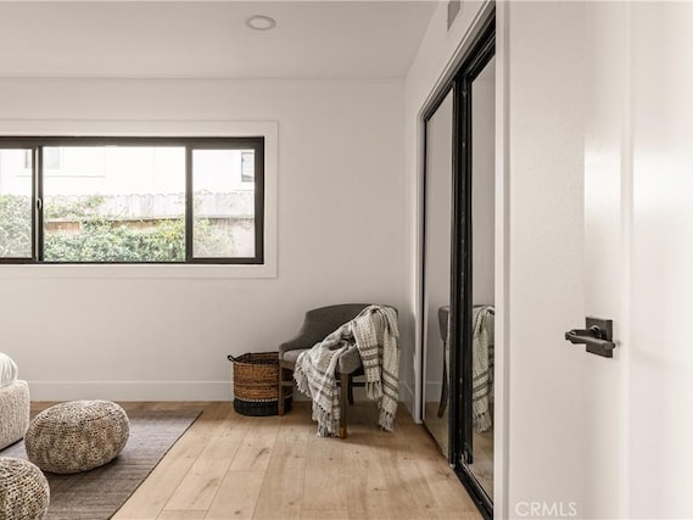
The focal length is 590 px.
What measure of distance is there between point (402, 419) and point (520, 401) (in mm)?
2204

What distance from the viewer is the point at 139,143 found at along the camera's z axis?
456 centimetres

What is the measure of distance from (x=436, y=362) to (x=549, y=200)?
1.84m

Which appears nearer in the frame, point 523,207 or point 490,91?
point 523,207

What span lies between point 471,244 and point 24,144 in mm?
3729

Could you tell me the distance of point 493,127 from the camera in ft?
7.45

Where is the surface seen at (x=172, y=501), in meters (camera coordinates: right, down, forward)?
(-0.76, 1.05, 2.54)

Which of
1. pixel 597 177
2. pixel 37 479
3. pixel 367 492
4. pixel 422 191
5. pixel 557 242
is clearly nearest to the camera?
pixel 597 177

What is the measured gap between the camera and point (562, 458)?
1637 millimetres

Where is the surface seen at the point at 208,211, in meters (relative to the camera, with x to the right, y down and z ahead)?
(-1.09, -0.39, 4.60)

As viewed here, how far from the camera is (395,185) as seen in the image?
4.52 metres

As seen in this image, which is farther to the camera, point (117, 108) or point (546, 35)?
point (117, 108)

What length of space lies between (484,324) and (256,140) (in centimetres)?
278

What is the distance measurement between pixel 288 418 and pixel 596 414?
10.0 ft

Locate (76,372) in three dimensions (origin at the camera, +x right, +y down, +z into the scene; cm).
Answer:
(-208, 86, 444)

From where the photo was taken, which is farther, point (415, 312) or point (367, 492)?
point (415, 312)

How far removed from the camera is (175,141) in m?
4.56

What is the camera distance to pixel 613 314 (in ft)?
3.63

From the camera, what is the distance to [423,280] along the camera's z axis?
3.85m

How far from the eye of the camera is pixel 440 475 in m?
2.89

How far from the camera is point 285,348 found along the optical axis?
413 centimetres

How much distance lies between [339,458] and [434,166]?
178 centimetres

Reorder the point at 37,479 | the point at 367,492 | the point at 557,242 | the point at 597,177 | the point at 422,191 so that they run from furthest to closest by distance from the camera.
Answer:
the point at 422,191
the point at 367,492
the point at 37,479
the point at 557,242
the point at 597,177
